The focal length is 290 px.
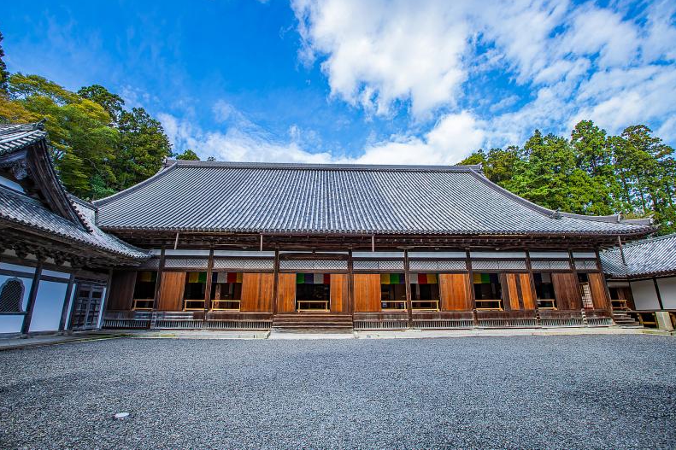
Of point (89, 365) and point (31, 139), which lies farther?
point (31, 139)

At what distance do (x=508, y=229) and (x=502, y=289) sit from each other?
239cm

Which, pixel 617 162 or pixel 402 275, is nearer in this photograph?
pixel 402 275

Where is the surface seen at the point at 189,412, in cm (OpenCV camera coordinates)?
(-175, 221, 343)

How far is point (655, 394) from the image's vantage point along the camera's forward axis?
4229 millimetres

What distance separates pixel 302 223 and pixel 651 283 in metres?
16.9

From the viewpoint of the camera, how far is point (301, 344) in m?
8.29

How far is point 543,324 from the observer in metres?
11.2

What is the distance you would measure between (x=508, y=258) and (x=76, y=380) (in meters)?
13.1

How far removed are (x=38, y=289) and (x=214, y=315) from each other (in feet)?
15.6

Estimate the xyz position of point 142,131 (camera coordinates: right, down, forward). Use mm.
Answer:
(-18796, -9035, 28086)

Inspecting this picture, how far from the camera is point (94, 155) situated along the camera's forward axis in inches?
857

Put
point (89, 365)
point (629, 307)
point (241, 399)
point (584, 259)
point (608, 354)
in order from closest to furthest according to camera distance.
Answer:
point (241, 399)
point (89, 365)
point (608, 354)
point (584, 259)
point (629, 307)

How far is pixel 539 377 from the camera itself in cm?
496

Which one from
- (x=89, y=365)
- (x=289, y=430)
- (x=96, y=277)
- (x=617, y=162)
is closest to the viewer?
(x=289, y=430)

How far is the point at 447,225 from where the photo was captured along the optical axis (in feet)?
37.7

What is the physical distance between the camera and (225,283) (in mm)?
17385

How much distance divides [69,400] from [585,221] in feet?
54.7

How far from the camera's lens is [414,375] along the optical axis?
508 centimetres

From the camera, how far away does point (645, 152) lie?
24.0m

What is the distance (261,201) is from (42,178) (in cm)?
764

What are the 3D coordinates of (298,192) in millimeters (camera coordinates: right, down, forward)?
(-2126, -1760, 15799)

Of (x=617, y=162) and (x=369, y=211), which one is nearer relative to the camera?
(x=369, y=211)
